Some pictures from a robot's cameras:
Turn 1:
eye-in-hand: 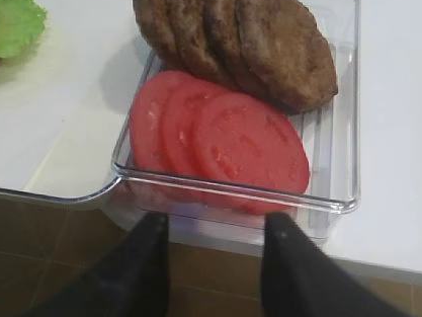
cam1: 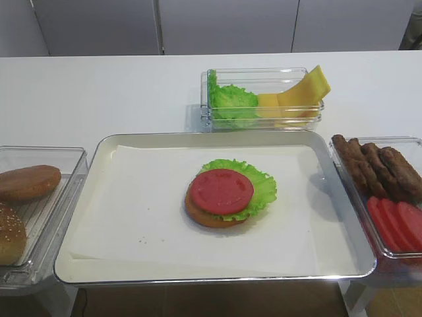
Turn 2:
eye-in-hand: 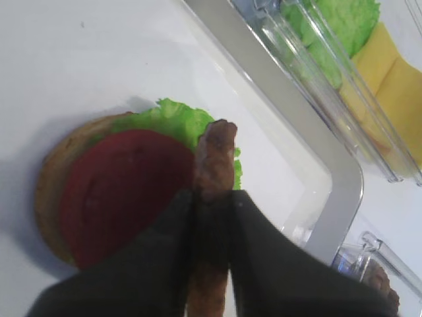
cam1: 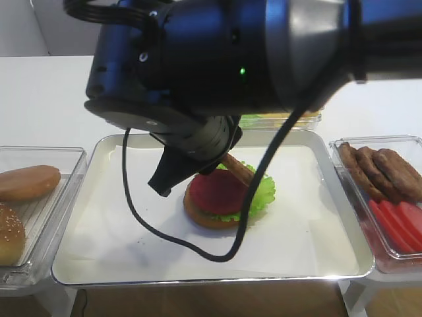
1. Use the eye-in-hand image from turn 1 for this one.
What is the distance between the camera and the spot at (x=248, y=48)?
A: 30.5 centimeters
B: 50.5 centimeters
A: 30.5 centimeters
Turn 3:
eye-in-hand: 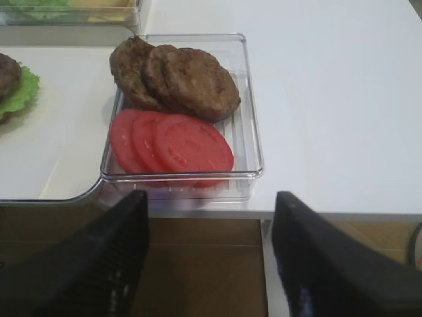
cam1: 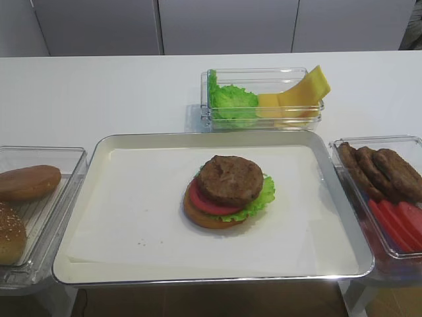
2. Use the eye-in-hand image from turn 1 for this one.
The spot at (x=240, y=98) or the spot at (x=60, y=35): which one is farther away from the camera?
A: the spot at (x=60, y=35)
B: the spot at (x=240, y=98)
A: the spot at (x=60, y=35)
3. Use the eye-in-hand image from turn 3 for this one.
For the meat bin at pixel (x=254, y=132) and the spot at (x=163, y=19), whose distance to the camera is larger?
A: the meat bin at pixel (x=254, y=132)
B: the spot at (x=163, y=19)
B: the spot at (x=163, y=19)
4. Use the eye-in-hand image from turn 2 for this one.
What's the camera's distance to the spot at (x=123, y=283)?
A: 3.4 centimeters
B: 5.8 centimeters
B: 5.8 centimeters
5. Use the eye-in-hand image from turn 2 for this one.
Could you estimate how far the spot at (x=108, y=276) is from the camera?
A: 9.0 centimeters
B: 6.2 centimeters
B: 6.2 centimeters
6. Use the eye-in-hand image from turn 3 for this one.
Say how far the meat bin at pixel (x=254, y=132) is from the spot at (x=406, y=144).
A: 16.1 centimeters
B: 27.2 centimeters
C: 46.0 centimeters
A: 16.1 centimeters
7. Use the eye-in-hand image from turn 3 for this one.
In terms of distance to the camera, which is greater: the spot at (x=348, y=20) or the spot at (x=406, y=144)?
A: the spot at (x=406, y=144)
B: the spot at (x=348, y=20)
B: the spot at (x=348, y=20)
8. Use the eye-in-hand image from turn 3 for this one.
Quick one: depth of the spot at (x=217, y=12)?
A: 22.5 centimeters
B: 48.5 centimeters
B: 48.5 centimeters
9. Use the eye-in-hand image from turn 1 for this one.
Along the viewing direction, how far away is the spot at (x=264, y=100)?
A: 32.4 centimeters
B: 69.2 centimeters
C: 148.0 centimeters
A: 32.4 centimeters
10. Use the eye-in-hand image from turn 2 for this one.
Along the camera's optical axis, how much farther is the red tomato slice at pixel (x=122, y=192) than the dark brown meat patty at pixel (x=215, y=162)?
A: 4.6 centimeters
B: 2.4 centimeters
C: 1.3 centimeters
A: 4.6 centimeters
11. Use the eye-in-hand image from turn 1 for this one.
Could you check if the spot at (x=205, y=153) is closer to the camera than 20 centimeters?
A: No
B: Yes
A: No
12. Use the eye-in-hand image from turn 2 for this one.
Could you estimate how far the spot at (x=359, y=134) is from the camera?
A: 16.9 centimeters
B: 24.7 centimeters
B: 24.7 centimeters
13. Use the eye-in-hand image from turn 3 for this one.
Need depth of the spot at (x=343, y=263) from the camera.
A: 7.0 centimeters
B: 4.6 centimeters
A: 7.0 centimeters
